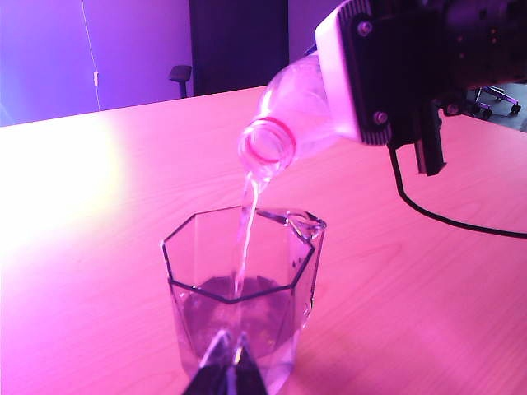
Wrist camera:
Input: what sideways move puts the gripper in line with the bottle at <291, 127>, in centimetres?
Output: Roughly 2.0 cm right for the bottle at <291, 127>.
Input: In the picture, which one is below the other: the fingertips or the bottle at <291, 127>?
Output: The fingertips appear below the bottle at <291, 127> in the picture.
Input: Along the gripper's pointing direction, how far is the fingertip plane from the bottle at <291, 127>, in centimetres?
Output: Roughly 14.7 cm.
